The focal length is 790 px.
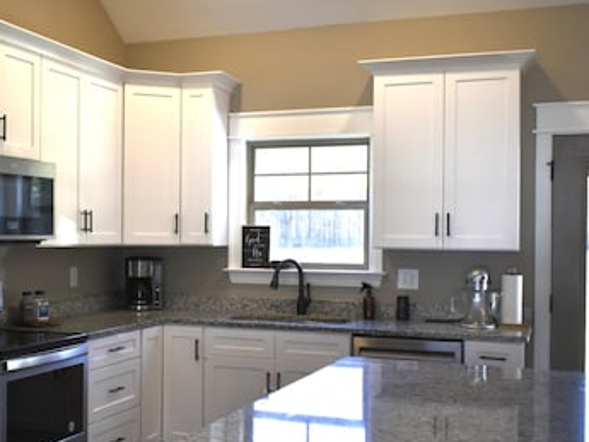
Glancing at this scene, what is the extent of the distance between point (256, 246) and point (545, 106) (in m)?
1.97

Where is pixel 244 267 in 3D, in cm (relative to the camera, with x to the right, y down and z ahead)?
(-34, 31, 530)

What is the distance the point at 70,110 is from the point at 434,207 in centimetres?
214

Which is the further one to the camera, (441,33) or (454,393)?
(441,33)

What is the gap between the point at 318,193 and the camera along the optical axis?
210 inches

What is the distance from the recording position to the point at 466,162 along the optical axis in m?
4.57

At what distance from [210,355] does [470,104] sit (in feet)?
6.87

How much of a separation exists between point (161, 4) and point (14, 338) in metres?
2.62

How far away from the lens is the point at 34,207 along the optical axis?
12.9ft

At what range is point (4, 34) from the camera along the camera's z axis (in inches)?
148

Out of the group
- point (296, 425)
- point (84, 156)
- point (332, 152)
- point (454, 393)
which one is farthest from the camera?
point (332, 152)

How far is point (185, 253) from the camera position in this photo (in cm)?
542

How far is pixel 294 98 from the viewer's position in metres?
5.24

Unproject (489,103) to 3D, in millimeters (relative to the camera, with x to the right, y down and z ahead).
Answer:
(1077, -656, 4542)

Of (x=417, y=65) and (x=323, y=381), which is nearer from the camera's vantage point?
(x=323, y=381)

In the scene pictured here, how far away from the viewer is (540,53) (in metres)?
4.81

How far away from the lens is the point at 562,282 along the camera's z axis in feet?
15.6

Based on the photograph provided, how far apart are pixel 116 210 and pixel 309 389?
2.58m

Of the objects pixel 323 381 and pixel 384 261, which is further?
pixel 384 261

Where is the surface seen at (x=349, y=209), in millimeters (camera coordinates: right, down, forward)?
(355, -78, 5263)

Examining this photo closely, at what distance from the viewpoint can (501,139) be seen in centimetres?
452

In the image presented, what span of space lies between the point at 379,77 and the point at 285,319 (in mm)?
1572

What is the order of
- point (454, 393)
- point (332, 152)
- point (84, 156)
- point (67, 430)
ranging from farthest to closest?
1. point (332, 152)
2. point (84, 156)
3. point (67, 430)
4. point (454, 393)
